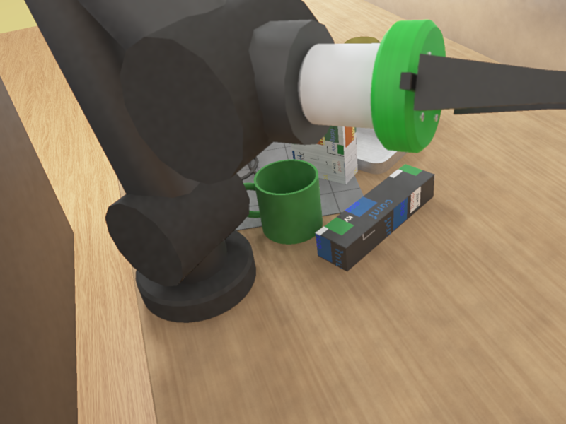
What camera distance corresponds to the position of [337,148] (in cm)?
73.1

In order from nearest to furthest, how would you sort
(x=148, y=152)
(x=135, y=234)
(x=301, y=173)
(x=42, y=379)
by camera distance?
(x=148, y=152) < (x=135, y=234) < (x=301, y=173) < (x=42, y=379)

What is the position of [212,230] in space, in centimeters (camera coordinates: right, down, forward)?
(-7.5, 2.0, 54.2)

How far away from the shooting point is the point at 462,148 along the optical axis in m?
0.81

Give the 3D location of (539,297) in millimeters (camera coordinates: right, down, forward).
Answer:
(276, 92, 551)

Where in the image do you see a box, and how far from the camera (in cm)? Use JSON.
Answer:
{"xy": [374, 217], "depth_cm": 63.2}

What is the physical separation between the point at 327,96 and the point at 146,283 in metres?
0.36

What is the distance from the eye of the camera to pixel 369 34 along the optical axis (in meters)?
1.28

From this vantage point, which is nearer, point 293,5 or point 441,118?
point 293,5

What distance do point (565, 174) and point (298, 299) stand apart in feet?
1.41

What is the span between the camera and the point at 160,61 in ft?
1.07

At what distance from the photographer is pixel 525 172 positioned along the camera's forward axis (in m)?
0.74

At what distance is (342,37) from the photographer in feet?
4.23

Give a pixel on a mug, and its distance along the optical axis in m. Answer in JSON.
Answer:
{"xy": [289, 208], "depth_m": 0.633}

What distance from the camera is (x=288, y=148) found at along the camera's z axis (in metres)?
0.87

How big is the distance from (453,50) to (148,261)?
888mm

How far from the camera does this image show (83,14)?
17.07 inches

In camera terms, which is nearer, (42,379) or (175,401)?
(175,401)

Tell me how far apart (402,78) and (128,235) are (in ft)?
1.23
